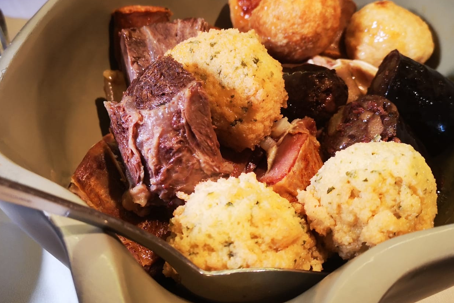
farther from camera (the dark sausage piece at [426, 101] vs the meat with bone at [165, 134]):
The dark sausage piece.
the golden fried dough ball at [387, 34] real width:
45 mm.
